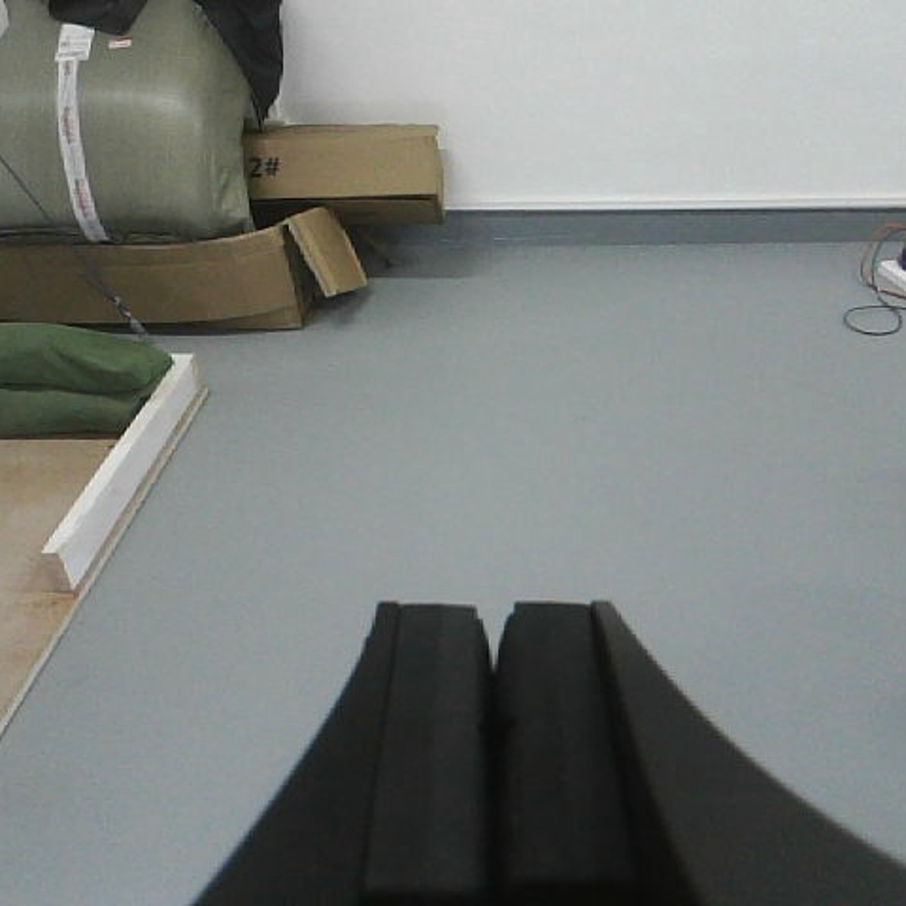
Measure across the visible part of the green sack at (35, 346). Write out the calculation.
Physical size: about 12.7 cm
Endpoints: (35, 386), (36, 323)
Size in the image = sqrt((36 - 35)^2 + (386 - 323)^2) = 63 px
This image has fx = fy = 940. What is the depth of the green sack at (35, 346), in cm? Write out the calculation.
Distance from the camera = focal length * physical size / size in the image = 940 * 12.7 / 63 = 189.5 cm
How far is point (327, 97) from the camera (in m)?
2.552
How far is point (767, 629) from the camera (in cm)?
139.0
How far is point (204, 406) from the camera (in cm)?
199.1
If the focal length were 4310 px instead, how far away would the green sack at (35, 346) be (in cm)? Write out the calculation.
Distance from the camera = focal length * physical size / size in the image = 4310 * 12.7 / 63 = 868.8 cm
